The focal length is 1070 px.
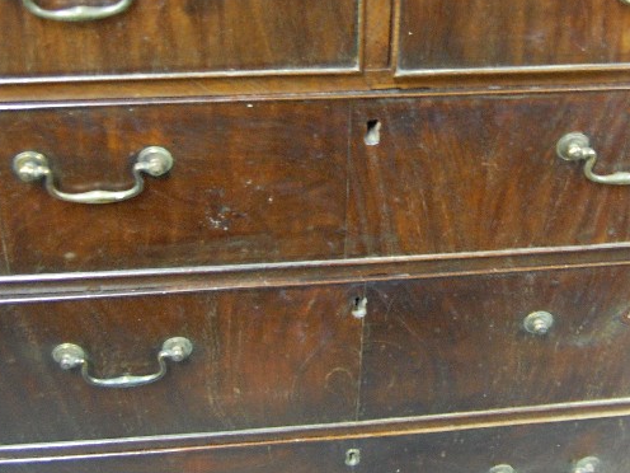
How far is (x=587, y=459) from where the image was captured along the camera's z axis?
133cm

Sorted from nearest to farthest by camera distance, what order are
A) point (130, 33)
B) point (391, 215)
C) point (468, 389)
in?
point (130, 33), point (391, 215), point (468, 389)

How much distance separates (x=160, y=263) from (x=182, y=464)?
0.31 meters

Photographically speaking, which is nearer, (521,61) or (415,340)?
(521,61)

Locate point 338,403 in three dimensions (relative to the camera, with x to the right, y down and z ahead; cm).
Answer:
(3, 19, 123)

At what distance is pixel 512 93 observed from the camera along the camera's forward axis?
96 centimetres

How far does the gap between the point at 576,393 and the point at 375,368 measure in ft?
0.82

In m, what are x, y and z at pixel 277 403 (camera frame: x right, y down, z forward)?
(-0.04, 0.19, 1.22)

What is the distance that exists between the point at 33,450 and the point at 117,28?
21.9 inches

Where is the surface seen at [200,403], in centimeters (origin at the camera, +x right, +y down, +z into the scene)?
(-12, 18, 121)

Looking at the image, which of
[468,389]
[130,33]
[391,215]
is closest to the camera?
[130,33]

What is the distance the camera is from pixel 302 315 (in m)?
1.13

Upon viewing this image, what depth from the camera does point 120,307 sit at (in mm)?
1103

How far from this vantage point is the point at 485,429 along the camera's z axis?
1.28 m

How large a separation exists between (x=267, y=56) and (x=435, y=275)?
0.32m

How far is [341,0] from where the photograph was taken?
89 cm

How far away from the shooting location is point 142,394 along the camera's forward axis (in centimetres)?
119

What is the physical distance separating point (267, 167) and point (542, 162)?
0.87ft

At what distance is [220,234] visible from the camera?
105cm

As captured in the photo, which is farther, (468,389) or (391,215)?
(468,389)

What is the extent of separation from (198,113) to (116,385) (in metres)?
0.35

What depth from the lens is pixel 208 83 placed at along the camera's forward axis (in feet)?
3.06
